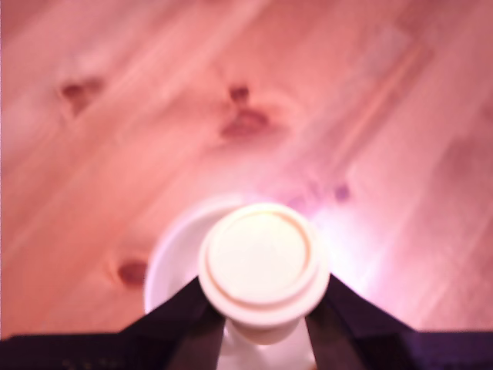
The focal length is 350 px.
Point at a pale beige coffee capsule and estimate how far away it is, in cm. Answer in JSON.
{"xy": [264, 263], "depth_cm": 8.5}
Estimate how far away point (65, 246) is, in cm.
23.0
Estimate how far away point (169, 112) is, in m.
0.260
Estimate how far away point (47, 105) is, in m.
0.260
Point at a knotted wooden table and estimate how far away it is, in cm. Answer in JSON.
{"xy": [139, 123], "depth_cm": 25.7}
